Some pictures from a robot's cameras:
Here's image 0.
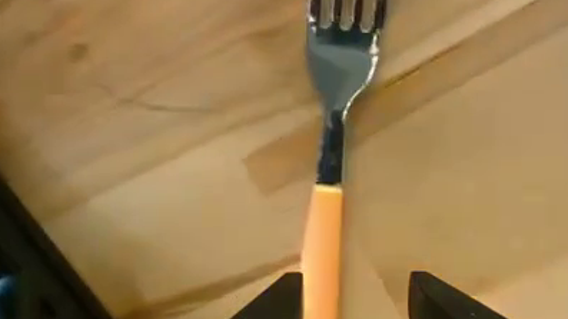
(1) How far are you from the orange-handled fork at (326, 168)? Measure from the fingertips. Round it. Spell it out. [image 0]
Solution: Six centimetres.
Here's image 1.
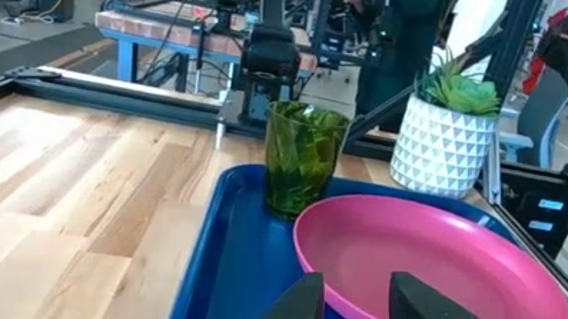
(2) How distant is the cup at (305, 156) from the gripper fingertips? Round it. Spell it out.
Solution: Thirty-nine centimetres.
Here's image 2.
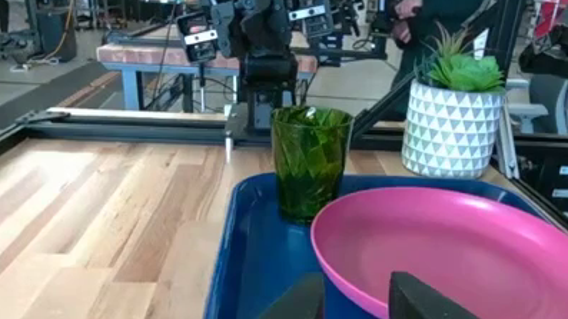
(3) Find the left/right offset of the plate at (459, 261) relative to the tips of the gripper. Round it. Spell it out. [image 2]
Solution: Right by thirteen centimetres.
